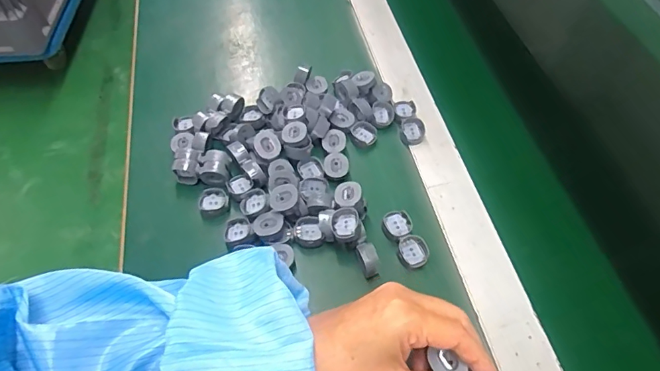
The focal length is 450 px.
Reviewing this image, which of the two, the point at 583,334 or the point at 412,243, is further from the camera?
the point at 583,334

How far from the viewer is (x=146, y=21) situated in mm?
621

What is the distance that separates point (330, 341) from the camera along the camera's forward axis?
0.29 m

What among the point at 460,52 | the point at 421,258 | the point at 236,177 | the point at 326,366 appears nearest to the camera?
the point at 326,366

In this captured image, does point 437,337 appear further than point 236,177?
No

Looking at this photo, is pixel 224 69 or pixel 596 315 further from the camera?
pixel 596 315

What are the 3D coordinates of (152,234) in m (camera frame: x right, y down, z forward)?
(-0.170, 0.047, 0.435)

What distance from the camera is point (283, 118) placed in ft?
1.56

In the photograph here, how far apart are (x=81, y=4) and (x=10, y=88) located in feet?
1.44

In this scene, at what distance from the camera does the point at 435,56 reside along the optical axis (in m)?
1.38

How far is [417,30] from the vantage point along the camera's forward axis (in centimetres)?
138.0

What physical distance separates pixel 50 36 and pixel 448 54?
125.6 cm

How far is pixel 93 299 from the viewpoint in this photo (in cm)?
34.7

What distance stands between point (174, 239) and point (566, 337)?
81.9cm

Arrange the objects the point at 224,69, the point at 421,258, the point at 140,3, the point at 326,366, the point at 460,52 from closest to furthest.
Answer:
1. the point at 326,366
2. the point at 421,258
3. the point at 224,69
4. the point at 140,3
5. the point at 460,52

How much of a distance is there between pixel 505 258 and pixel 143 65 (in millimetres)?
469

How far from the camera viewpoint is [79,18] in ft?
6.02

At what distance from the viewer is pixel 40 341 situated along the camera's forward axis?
293mm

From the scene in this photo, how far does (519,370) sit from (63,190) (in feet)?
4.49

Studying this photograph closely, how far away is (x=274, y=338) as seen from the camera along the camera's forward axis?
0.933ft

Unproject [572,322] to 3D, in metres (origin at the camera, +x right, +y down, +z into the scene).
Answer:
(0.482, 0.273, 0.906)

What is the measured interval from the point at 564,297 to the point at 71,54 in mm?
1855

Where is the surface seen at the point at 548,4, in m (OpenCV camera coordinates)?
(0.771, -0.640, 1.607)
